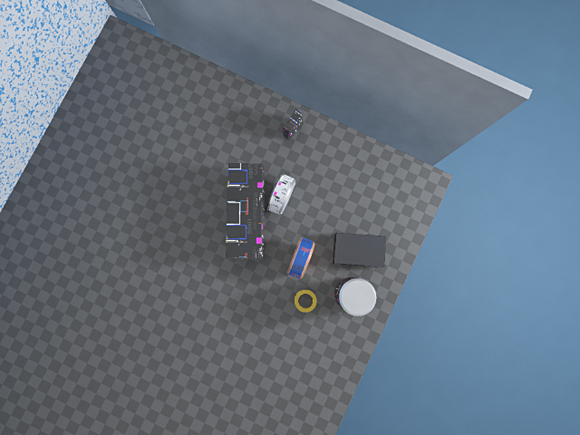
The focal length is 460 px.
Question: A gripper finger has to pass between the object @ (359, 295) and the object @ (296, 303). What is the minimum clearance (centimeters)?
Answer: 4.1

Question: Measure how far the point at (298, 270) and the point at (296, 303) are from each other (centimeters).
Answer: 9.1

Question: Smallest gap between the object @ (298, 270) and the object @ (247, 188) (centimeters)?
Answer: 6.0

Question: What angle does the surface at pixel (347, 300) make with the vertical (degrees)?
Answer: 89

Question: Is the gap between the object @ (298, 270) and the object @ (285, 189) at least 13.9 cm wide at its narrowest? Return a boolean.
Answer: false

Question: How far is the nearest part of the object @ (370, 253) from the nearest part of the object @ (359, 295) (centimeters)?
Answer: 2.7

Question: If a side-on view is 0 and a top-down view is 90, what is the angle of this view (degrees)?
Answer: 84

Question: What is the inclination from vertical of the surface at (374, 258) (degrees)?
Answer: 90

